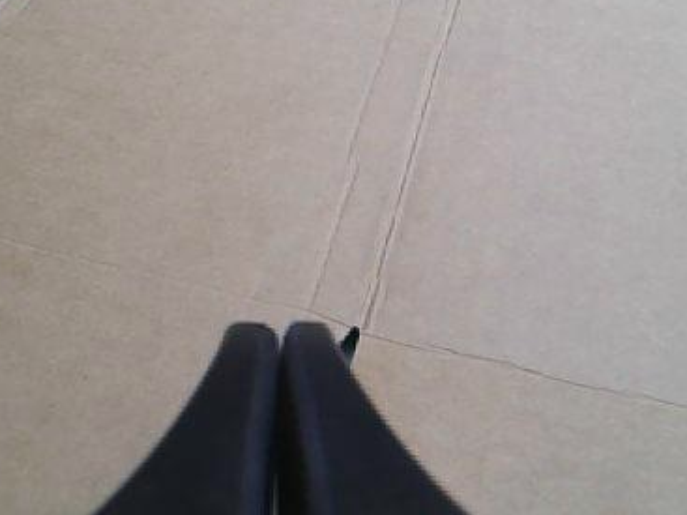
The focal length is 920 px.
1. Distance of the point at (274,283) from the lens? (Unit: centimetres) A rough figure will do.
29 centimetres
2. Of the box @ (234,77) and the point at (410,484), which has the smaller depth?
The point at (410,484)
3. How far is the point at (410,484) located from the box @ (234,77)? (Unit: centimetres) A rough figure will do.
28 centimetres
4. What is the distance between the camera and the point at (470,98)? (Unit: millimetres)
343 millimetres
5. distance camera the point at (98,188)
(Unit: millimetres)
311 millimetres
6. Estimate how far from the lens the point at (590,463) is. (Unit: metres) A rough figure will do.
0.26 metres
